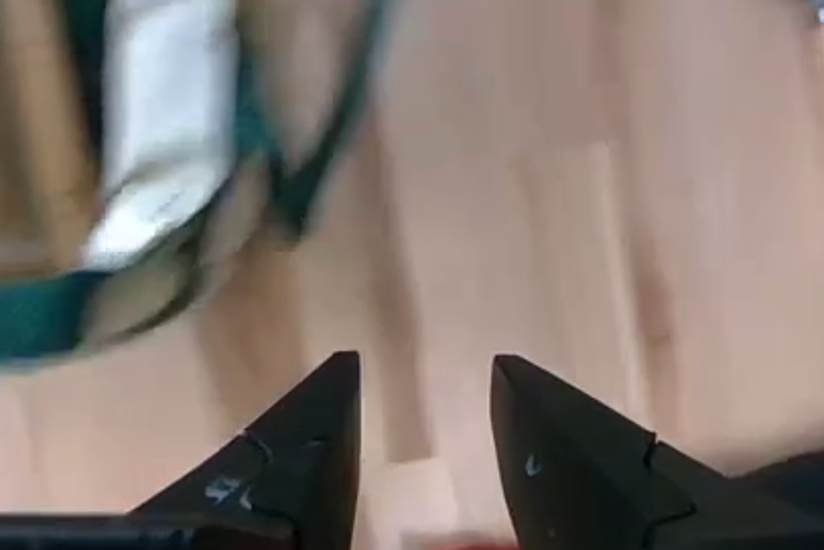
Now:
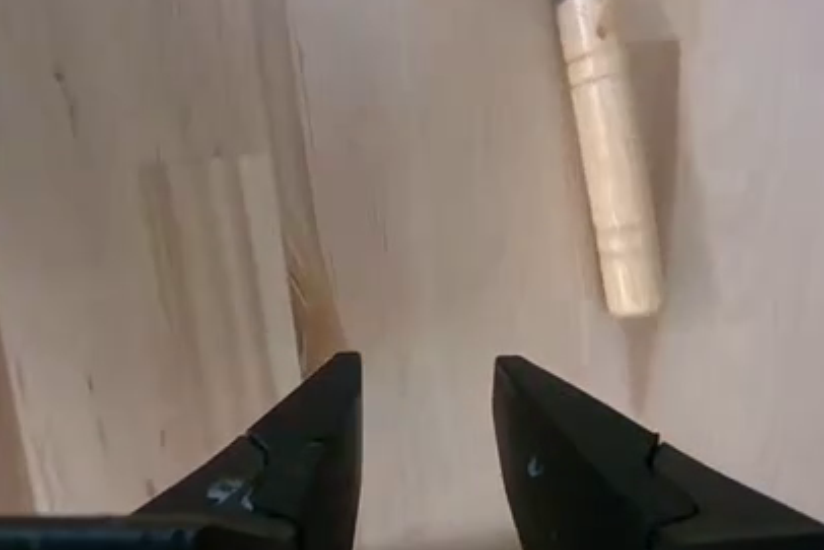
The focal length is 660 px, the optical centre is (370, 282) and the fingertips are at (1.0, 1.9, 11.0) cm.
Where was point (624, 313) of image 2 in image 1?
out of view
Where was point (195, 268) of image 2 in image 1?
[557, 241]
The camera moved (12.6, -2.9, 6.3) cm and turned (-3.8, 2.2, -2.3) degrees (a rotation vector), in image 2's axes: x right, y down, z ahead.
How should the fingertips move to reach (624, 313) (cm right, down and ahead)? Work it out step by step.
Same point in image 1: out of view, so can't triangulate
Depth ≈ 20.5 cm
Right of the camera = (x - centre x) * depth / focal length = (624 - 370) * 20.5 / 660 = 7.9 cm
Down from the camera = (y - centre y) * depth / focal length = (313 - 282) * 20.5 / 660 = 1.0 cm
From the fingertips = (right, down, depth) - fingertips = (7.9, 1.0, 20.5) - (1.0, 1.9, 11.0) = (6.9, -0.9, 9.5) cm
Would closing now pinch that exact spot? no
